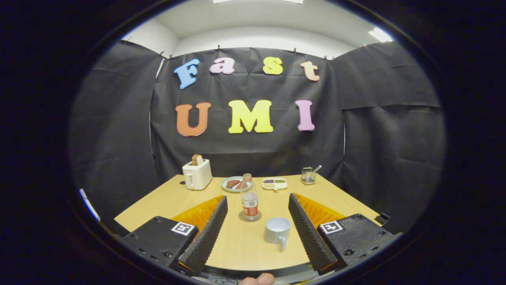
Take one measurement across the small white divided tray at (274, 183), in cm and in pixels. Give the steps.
Physical span: about 17.0 cm
Edges: (261, 184), (287, 183)
Span in the image = sqrt((287 - 261)^2 + (184 - 183)^2) = 26 px
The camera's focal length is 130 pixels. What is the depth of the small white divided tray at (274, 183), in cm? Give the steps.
Distance from the camera = focal length * physical span / span in the image = 130 * 17.0 / 26 = 85.0 cm
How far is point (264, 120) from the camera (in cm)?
99.7
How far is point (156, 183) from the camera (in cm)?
87.4
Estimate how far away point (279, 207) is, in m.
0.532
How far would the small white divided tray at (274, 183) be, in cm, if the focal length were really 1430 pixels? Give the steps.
Distance from the camera = focal length * physical span / span in the image = 1430 * 17.0 / 26 = 935.0 cm
